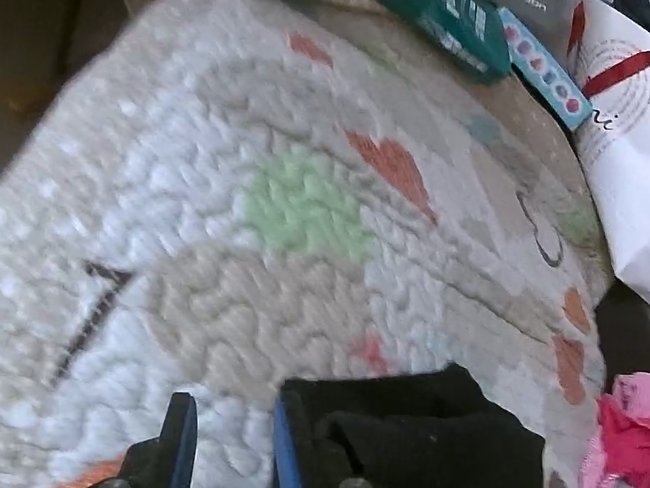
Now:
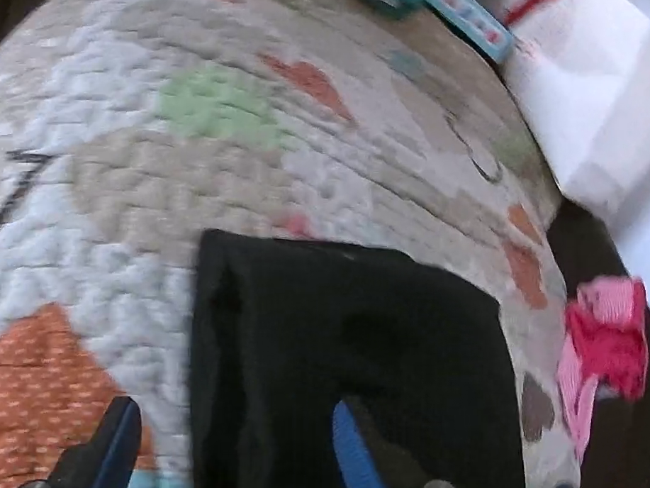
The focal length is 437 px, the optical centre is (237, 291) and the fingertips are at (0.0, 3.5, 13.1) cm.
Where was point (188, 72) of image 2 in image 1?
[277, 161]
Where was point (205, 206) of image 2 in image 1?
[288, 339]
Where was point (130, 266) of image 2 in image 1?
[212, 411]
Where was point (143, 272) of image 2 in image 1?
[224, 418]
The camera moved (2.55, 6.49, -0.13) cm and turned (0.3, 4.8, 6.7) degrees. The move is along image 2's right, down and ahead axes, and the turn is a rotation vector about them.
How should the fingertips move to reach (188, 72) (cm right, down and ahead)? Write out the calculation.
Same point in image 1: (277, 161)
Lens distortion: too large to triangulate
Depth by eye ~ 26.2 cm
Right of the camera ~ -3.2 cm
Down from the camera ~ -14.5 cm
Offset = (right, down, depth) - fingertips = (-3.2, -14.5, 26.2) - (0.0, 3.5, 13.1) = (-3.2, -18.0, 13.1) cm
Would the fingertips close on that exact spot? no
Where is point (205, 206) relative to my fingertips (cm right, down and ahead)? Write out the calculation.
Same point in image 1: (288, 339)
Lens distortion: small
With the camera's turn undone = (288, 339) rotated by (-0.3, -4.8, -6.7) degrees = (257, 337)
Shift in y = 337 - 206 = 131 px
Pixels from centre = 337 - 291 = 46 px
Depth = (focal length * move down - pixels from centre * move ahead) / shift = (437 * 6.49 - 46 * (-0.13)) / 131 = (2836.13 - (-5.98)) / 131 = 2842.11 / 131 = 21.7 cm
Right of the camera = (x - centre x) * depth / focal length = (205 - 237) * 21.7 / 437 = -1.6 cm
Down from the camera = (y - centre y) * depth / focal length = (206 - 291) * 21.7 / 437 = -4.2 cm
Offset = (right, down, depth) - fingertips = (-1.6, -4.2, 21.7) - (0.0, 3.5, 13.1) = (-1.6, -7.7, 8.6) cm
Would the fingertips close on that exact spot? no
